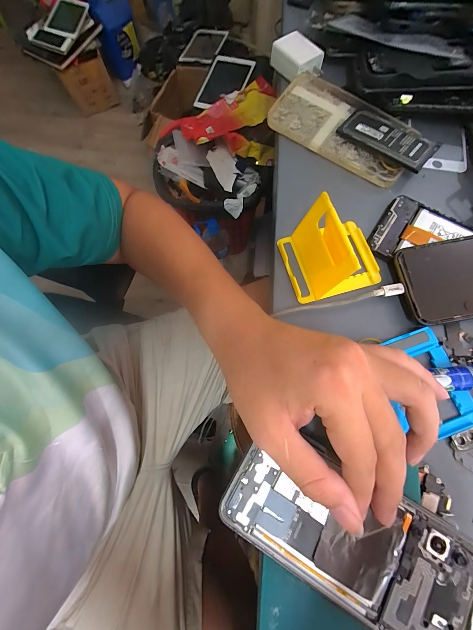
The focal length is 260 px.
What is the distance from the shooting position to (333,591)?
0.161 metres

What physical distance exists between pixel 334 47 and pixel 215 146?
1.463 feet

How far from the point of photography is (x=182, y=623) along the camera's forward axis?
34.9 cm

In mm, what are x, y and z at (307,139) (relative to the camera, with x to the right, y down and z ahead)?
(79, -195, 287)

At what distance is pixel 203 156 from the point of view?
0.704 metres

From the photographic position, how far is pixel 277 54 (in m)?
0.303

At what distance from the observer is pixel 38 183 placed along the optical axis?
22.4cm

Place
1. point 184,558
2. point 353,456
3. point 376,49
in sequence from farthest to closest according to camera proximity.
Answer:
1. point 184,558
2. point 376,49
3. point 353,456

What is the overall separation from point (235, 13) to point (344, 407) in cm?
196.7

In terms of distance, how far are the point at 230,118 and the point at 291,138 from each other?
54.2 cm

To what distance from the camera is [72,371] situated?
27.4 centimetres

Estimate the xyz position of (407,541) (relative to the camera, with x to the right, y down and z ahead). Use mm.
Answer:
(111, 148, 168)

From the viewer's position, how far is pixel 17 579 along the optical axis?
227 mm

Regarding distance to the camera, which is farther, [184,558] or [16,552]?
[184,558]

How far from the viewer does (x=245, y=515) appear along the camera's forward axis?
175 millimetres

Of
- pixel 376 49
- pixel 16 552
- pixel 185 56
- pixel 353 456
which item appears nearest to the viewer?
pixel 353 456

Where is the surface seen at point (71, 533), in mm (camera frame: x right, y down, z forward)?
(-183, 242, 285)

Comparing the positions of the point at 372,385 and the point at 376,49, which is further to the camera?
the point at 376,49

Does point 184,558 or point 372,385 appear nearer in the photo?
point 372,385

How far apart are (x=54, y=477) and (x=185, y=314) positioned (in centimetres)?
28.0

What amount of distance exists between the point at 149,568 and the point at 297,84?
0.665m

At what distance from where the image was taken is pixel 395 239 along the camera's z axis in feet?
0.814

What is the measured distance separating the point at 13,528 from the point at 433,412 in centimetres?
35.7
